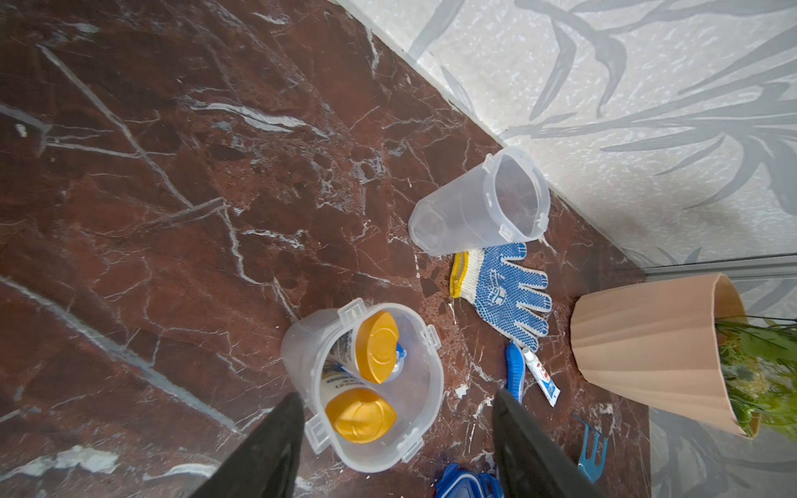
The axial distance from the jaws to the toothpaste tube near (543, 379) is two hundred thirty millimetres.
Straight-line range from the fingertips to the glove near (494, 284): three hundred forty millimetres.
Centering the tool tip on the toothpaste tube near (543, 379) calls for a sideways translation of two hundred twenty-four millimetres to the right.
